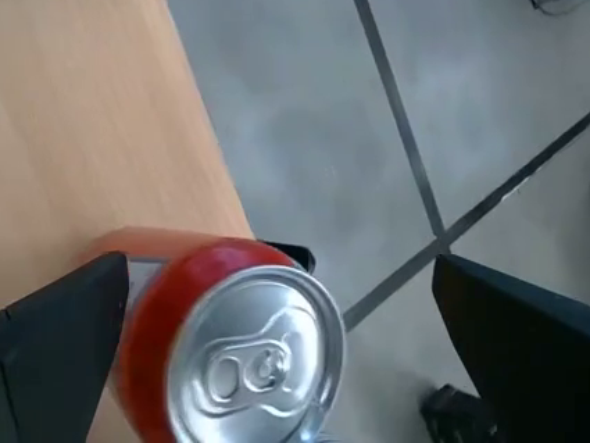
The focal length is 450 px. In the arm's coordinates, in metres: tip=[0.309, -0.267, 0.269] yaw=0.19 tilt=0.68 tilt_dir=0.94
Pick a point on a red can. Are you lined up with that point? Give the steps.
Red can: pixel (229, 347)
Where the gripper would land if lowered straight down: (277, 267)
Gap right in the image ≈ -0.014 m
Gap up in the image ≈ -0.018 m
Image right, in the arm's axes = (cos(yaw), sin(yaw)) = (cos(0.19), sin(0.19)) = (0.982, 0.189)
Image up, in the arm's axes = (-sin(yaw), cos(yaw)) = (-0.189, 0.982)
Move = gap right × image right + gap up × image up = -0.014 × (0.982, 0.189) + (-0.018) × (-0.189, 0.982) = (-0.010, -0.020) m
New position = tip + move = (0.309, -0.267) + (-0.010, -0.020) = (0.299, -0.287) m
Length of the move = √((-0.010)² + (-0.020)²) = 0.022 m
Lined up (within 0.02 m)? 0.022 ≥ 0.02, so no
